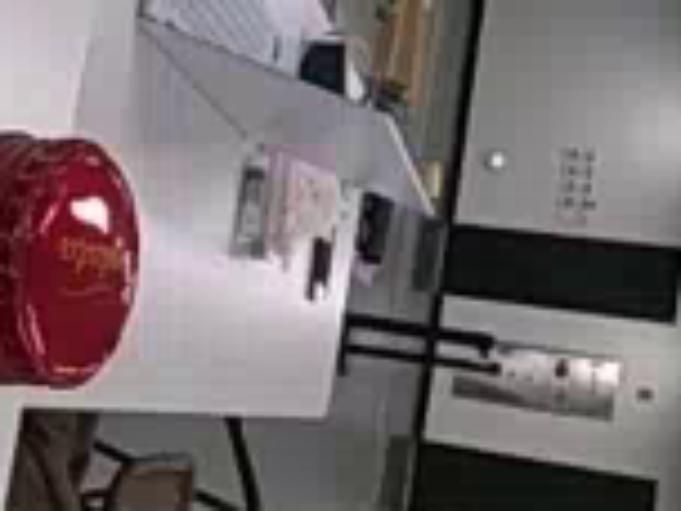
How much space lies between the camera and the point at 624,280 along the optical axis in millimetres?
8605

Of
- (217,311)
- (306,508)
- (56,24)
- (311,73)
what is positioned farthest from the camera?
(306,508)

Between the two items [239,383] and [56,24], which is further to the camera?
[239,383]

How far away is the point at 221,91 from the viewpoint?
95.6cm

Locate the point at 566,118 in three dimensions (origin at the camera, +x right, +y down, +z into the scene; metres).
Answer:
(1.922, -1.186, 8.697)

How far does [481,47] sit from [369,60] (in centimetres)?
372.6

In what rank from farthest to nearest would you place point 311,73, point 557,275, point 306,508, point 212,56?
point 557,275 → point 306,508 → point 311,73 → point 212,56

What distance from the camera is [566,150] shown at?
8684mm

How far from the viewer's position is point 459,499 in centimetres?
863.7

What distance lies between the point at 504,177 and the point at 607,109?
1.033m

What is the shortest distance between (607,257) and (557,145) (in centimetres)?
104.9

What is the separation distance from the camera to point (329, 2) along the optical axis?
4.313 meters

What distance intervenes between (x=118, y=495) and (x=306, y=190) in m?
0.609

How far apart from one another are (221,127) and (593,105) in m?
8.038

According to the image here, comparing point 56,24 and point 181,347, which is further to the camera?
point 181,347

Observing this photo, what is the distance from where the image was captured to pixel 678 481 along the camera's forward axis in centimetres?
850.0

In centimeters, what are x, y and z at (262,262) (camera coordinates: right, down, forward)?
(-10.7, 0.9, 128.4)

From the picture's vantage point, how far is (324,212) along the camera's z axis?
1532 millimetres

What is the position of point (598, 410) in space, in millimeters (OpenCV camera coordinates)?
(2150, 1313, 8579)

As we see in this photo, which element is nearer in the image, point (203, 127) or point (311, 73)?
point (203, 127)

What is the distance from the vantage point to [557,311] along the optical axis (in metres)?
8.644

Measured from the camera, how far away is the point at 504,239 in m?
8.698

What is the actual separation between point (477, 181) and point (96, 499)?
7442 mm
